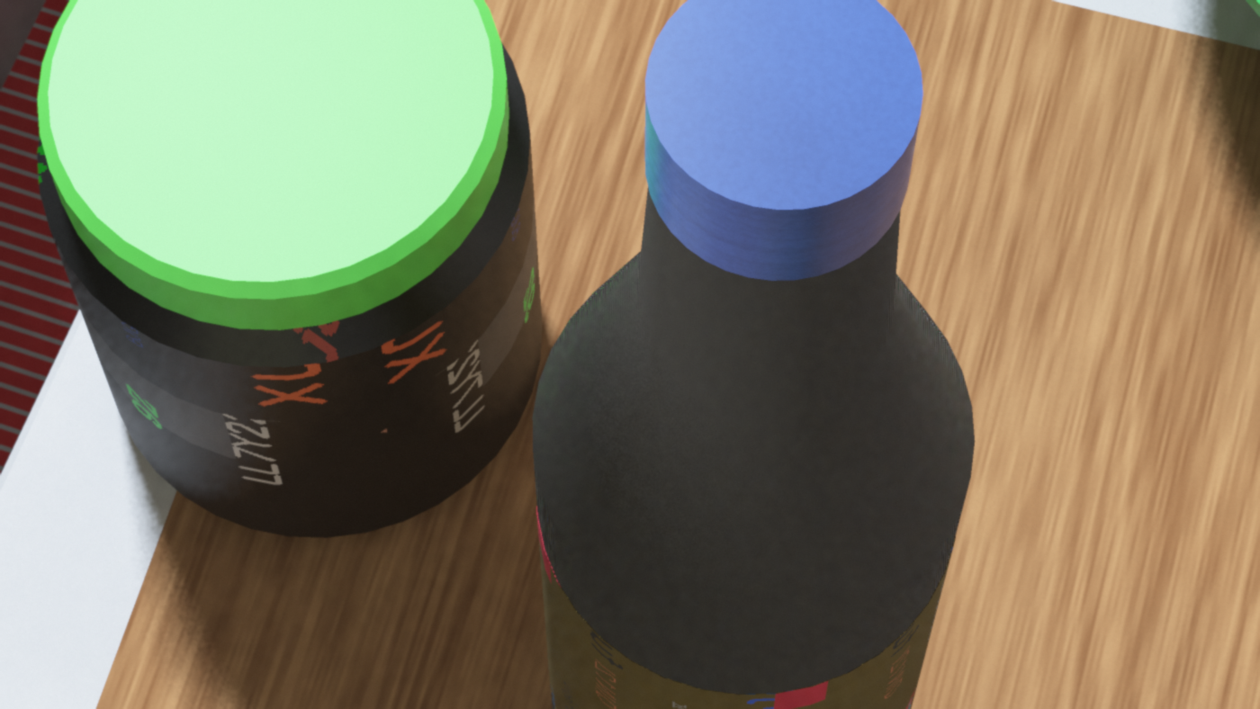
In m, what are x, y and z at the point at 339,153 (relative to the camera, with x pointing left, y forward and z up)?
(0.045, 0.478, 0.031)

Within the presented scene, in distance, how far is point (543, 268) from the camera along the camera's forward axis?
22.85 inches

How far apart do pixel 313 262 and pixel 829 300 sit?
0.459 ft

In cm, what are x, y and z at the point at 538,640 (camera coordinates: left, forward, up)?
(1.6, 54.9, -5.1)

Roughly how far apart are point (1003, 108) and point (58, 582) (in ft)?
0.659

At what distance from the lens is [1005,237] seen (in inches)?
22.96

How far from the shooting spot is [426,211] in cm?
47.3

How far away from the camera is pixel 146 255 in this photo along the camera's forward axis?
1.544 ft

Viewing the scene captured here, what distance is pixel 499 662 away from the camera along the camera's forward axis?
548mm

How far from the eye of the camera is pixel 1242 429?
0.566 meters

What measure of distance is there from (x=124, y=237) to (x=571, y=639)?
0.095m

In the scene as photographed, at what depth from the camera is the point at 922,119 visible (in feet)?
1.949

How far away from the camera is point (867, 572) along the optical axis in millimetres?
400

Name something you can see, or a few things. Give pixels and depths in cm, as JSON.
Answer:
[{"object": "bottle", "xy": [756, 389], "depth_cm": 36.6}]

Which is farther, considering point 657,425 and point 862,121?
point 657,425

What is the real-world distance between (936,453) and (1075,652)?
0.159m

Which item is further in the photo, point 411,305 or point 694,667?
point 411,305

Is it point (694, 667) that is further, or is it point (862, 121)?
point (694, 667)
